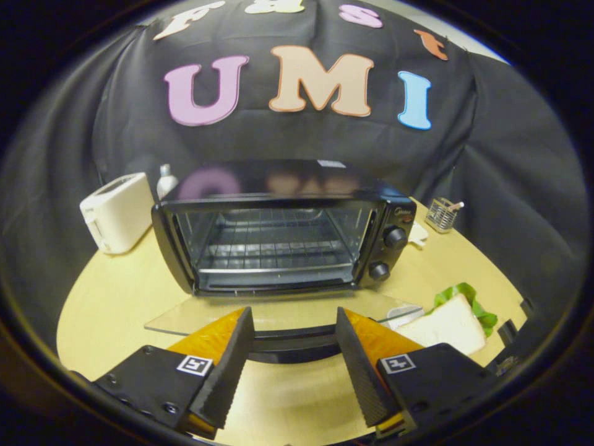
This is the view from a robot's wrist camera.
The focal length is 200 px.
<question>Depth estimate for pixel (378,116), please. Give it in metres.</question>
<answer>0.588 meters</answer>
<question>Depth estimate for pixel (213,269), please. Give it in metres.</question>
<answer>0.290 meters</answer>
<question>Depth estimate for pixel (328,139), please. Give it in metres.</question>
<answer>0.632 meters</answer>
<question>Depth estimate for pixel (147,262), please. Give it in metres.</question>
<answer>0.350 meters</answer>
